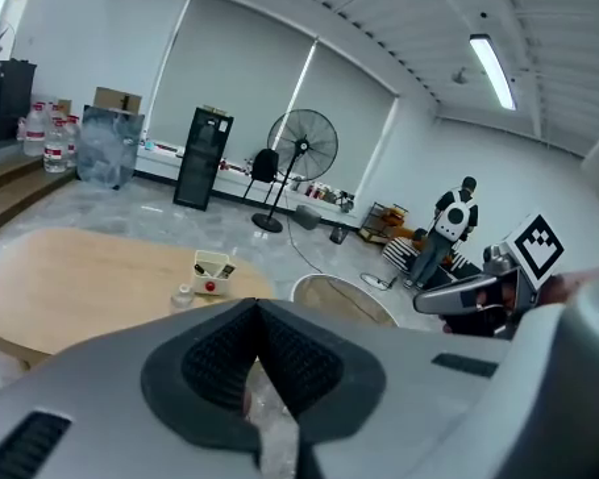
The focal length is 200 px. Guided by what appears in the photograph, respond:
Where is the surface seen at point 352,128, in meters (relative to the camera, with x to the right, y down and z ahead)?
(0.942, -1.799, 3.012)

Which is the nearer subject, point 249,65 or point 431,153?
point 249,65

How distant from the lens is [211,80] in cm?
183.8

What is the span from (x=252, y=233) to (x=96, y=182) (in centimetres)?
182.1

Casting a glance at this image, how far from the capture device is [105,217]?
3.799ft

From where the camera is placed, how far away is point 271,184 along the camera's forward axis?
2.823m

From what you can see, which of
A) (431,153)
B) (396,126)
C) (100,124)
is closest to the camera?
(100,124)

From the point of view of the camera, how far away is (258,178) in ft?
8.892

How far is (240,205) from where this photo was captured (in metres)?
2.675

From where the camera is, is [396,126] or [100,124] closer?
[100,124]

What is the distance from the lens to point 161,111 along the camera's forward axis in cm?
176.7

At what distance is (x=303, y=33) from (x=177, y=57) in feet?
5.822

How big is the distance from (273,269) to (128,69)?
2795 millimetres

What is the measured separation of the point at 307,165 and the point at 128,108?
89.97 inches

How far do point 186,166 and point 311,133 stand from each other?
56.21 inches

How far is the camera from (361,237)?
3.895 metres

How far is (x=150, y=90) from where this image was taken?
4.844 ft

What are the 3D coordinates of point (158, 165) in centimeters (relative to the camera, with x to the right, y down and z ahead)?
(-176.9, -90.9, 199.3)

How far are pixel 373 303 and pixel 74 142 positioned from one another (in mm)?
2984

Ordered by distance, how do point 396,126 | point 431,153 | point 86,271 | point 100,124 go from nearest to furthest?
point 86,271 → point 100,124 → point 396,126 → point 431,153

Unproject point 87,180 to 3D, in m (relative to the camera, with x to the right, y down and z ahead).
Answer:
(-2.180, -0.525, 1.289)

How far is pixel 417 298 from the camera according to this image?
257 millimetres
